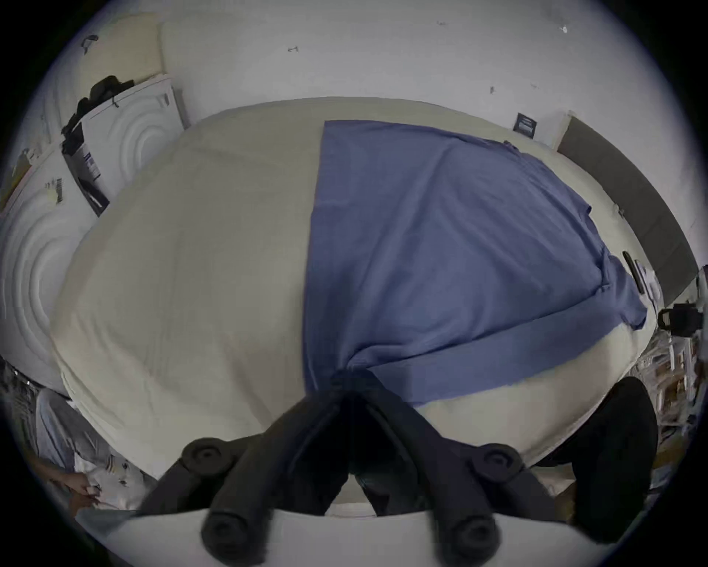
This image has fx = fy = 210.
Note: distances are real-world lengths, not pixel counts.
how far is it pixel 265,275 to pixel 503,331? 22.7 cm
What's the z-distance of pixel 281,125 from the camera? 38.6 cm
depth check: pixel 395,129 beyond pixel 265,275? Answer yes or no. yes
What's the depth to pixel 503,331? 16.3 cm
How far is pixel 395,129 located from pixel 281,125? 26.7 cm
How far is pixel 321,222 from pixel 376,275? 8.2 cm
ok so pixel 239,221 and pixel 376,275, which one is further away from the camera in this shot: pixel 239,221
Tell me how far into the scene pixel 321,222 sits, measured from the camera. 20.7 cm
